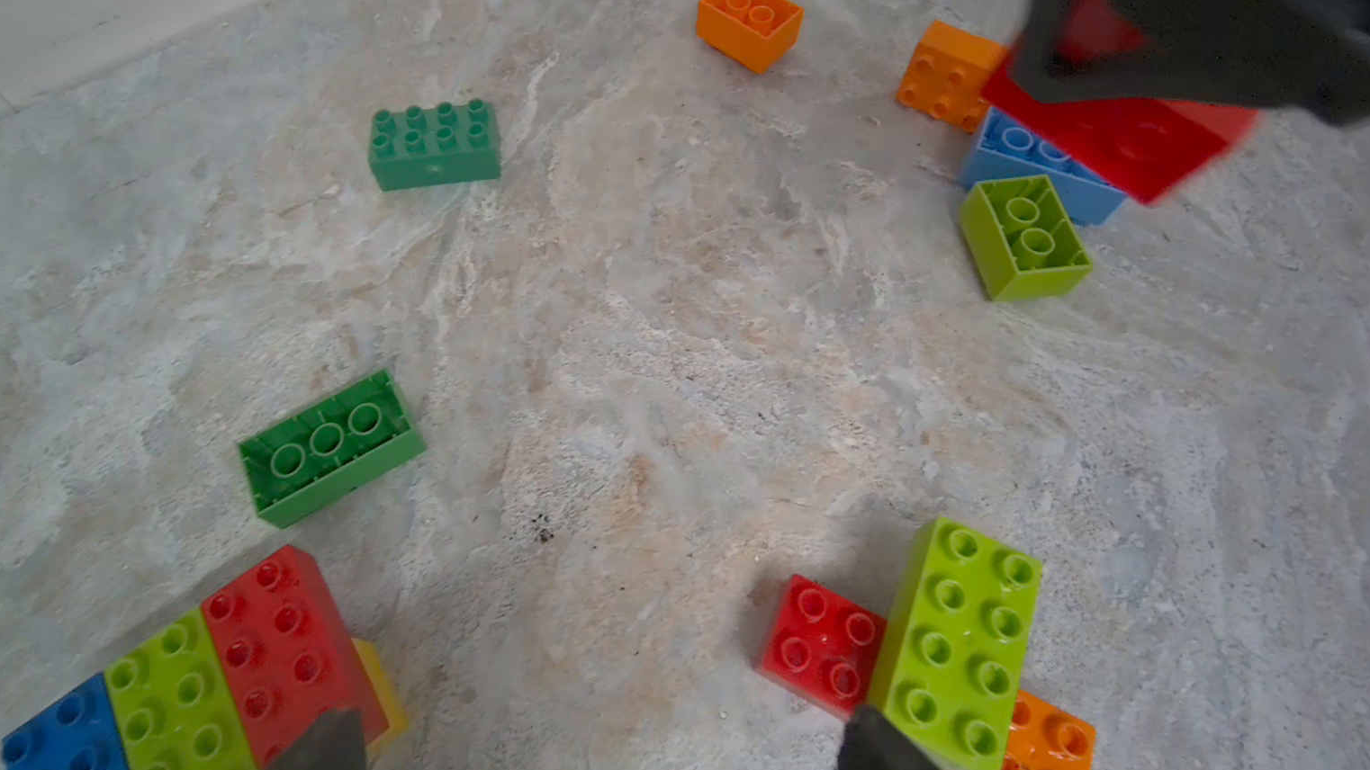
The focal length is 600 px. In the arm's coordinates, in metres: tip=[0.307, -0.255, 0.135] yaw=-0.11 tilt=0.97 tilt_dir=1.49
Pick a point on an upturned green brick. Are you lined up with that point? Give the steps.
Upturned green brick: pixel (328, 447)
Spot straight below the gripper: (620, 731)
Gap right in the image ≈ -0.114 m
Gap up in the image ≈ 0.093 m
Image right, in the arm's axes = (cos(yaw), sin(yaw)) = (cos(-0.11), sin(-0.11)) = (0.994, -0.110)
Image up, in the arm's axes = (-sin(yaw), cos(yaw)) = (0.110, 0.994)
Move = gap right × image right + gap up × image up = -0.114 × (0.994, -0.110) + 0.093 × (0.110, 0.994) = (-0.103, 0.105) m
Target = tip + move = (0.307, -0.255) + (-0.103, 0.105) = (0.204, -0.150) m
Distance to move = √((-0.103)² + 0.105²) = 0.147 m
Lined up (within 0.02 m)? 0.147 ≥ 0.02, so no
